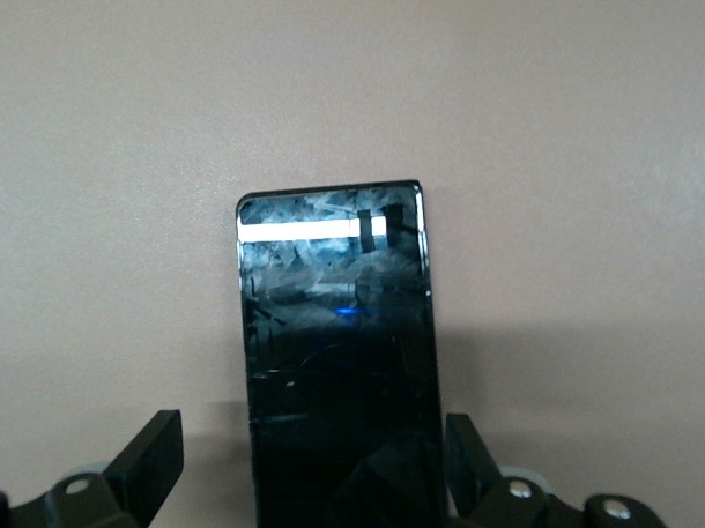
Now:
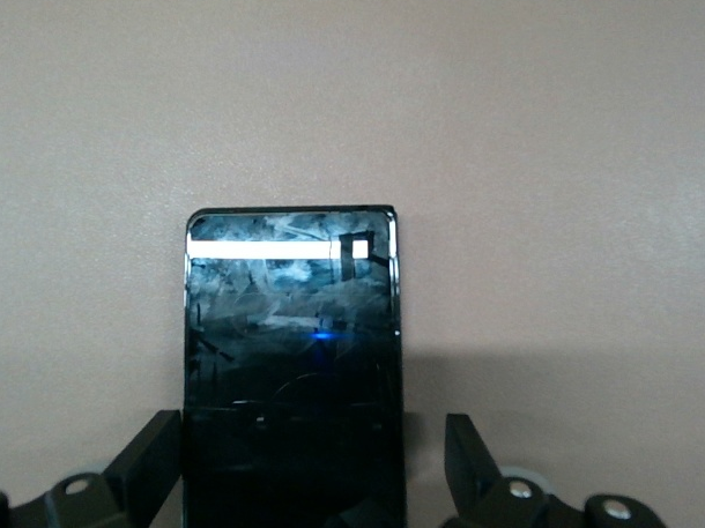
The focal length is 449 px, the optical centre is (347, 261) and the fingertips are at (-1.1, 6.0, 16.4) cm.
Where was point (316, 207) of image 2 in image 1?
[348, 185]
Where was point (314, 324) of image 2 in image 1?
[354, 289]
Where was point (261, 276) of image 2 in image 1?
[305, 250]
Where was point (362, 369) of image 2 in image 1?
[399, 327]
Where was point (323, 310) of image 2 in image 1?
[361, 276]
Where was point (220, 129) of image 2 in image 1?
[257, 121]
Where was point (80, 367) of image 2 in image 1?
[152, 339]
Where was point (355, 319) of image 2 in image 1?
[390, 283]
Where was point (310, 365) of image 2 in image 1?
[352, 325]
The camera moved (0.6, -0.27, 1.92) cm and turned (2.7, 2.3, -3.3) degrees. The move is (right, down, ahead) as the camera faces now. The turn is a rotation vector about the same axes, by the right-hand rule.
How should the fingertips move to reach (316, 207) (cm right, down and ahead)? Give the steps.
In image 1: (348, 185)
Lens distortion: small
With the camera's turn undone = (348, 185) rotated by (-2.7, -2.3, 3.3) degrees = (334, 206)
Disparity in x = 334 − 316 = 18 px
Pixels from centre = 334 − 347 = -13 px
Depth = (focal length × move right − pixels from centre × move ahead) ÷ disparity = (449 × 0.6 − (-13) × 1.92) ÷ 18 = (269.4 − (-24.96)) ÷ 18 = 294.36 ÷ 18 = 16.4 cm
Right of the camera = (x − centre x) × depth ÷ focal length = (316 − 347) × 16.4 ÷ 449 = -1.1 cm
Down from the camera = (y − centre y) × depth ÷ focal length = (207 − 261) × 16.4 ÷ 449 = -2.0 cm
Offset = (right, down, depth) − fingertips = (-1.1, -2.0, 16.4) − (-1.1, 6.0, 16.4) = (0.0, -8.0, 0.0) cm
Between the fingers? no
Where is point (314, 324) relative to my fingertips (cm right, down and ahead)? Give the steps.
In image 1: (354, 289)
Lens distortion: small
With the camera's turn undone = (354, 289) rotated by (-2.7, -2.3, 3.3) degrees = (334, 310)
Disparity in x = 334 − 314 = 20 px
Pixels from centre = 334 − 347 = -13 px
Depth = (focal length × move right − pixels from centre × move ahead) ÷ disparity = (449 × 0.6 − (-13) × 1.92) ÷ 20 = (269.4 − (-24.96)) ÷ 20 = 294.36 ÷ 20 = 14.7 cm
Right of the camera = (x − centre x) × depth ÷ focal length = (314 − 347) × 14.7 ÷ 449 = -1.1 cm
Down from the camera = (y − centre y) × depth ÷ focal length = (324 − 261) × 14.7 ÷ 449 = 2.1 cm
Offset = (right, down, depth) − fingertips = (-1.1, 2.1, 14.7) − (-1.1, 6.0, 16.4) = (0.0, -3.9, -1.7) cm
Between the fingers? no
